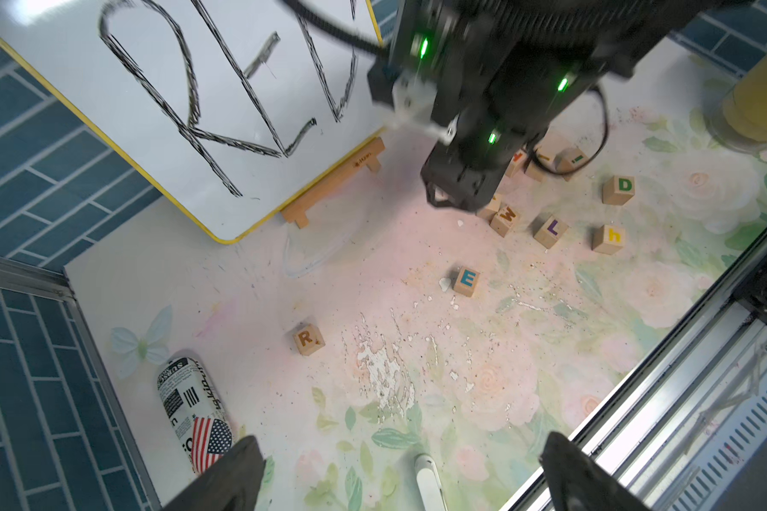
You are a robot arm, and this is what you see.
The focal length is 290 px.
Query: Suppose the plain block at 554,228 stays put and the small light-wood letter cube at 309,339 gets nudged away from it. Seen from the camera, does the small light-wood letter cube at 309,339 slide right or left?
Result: left
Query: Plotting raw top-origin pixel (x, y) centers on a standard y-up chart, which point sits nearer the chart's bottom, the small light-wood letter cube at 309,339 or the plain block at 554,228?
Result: the plain block
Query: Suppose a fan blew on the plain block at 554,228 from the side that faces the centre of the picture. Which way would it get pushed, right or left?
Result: right
